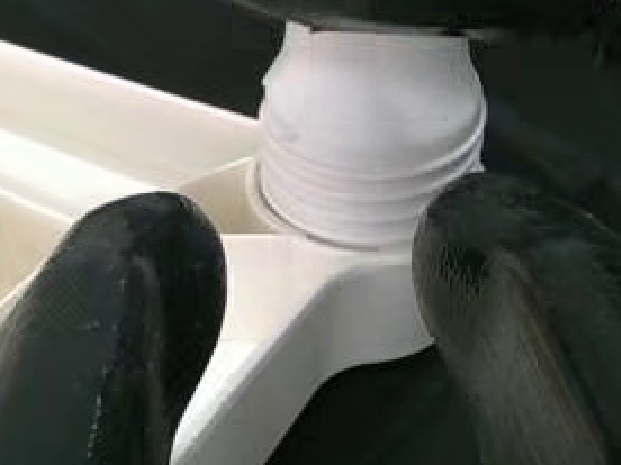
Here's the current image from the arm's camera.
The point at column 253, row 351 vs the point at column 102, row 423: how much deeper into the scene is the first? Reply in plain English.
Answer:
Approximately 124 mm.
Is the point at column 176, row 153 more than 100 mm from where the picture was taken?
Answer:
Yep
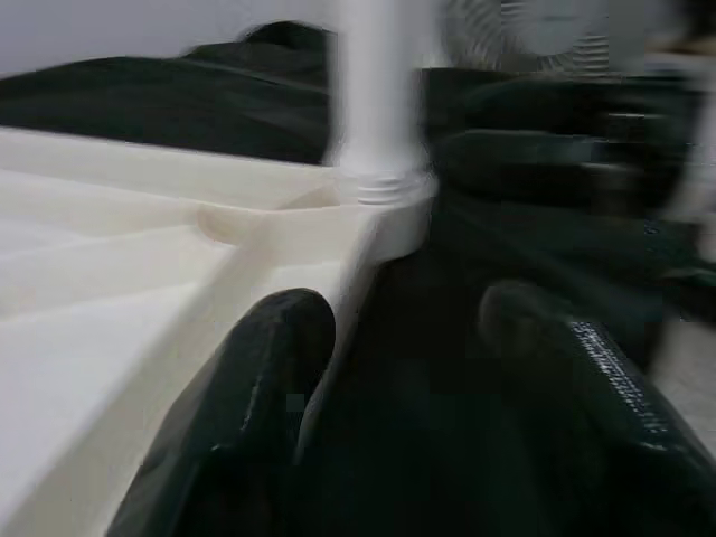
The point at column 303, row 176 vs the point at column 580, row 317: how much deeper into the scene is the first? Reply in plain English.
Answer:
Approximately 141 mm.
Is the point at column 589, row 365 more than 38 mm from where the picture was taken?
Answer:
Yep
